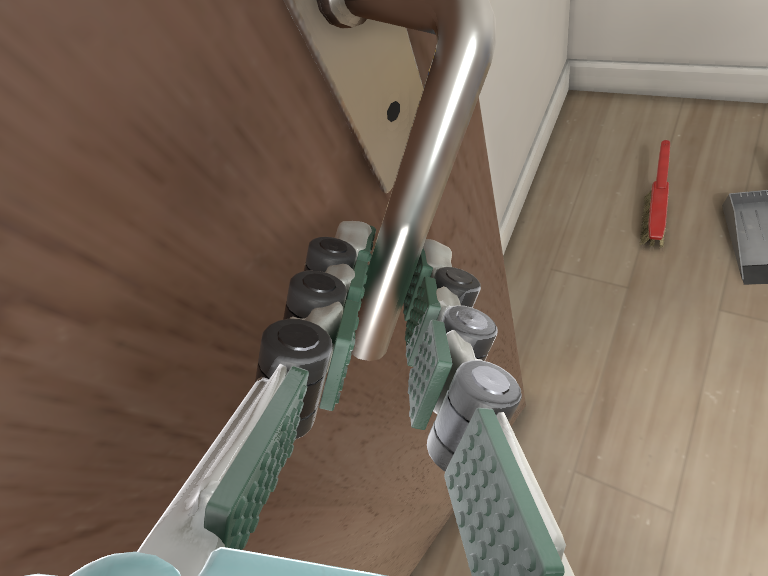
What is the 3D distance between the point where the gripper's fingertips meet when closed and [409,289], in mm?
8

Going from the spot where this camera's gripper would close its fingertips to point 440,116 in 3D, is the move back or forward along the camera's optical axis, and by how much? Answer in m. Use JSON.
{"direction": "back", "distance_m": 0.029}

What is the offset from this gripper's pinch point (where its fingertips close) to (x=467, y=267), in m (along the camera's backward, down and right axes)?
(-0.201, -0.014, 0.065)

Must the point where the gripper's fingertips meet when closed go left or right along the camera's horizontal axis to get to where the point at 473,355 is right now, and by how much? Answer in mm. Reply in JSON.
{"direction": "right", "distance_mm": 20}

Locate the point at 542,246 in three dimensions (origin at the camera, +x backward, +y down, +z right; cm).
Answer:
(-118.3, -11.1, 42.5)

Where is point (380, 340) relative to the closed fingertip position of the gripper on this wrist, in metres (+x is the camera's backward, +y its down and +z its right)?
(-0.011, 0.021, -0.003)

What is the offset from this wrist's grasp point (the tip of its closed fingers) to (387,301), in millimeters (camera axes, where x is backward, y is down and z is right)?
(1, 7, 0)

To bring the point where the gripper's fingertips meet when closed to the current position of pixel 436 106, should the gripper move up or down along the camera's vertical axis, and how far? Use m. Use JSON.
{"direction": "up", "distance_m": 0.047}

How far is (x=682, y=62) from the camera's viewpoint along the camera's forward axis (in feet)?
3.83

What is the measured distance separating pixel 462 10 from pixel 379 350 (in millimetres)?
109

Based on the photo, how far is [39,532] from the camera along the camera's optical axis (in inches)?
6.46

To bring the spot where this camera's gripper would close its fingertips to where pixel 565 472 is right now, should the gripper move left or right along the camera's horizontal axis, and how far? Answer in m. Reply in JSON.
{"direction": "right", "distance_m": 0.389}

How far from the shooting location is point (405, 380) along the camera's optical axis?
0.37m

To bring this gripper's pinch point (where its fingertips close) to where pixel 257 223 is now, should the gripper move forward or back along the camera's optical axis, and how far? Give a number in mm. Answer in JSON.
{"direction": "forward", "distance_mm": 21}

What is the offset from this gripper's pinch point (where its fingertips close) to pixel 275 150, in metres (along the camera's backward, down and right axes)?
(-0.010, -0.048, -0.041)

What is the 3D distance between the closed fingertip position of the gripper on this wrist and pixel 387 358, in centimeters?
17.9

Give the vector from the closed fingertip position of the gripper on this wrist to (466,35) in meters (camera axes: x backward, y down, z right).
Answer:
(0.037, -0.062, 0.020)

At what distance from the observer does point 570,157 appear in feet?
4.17
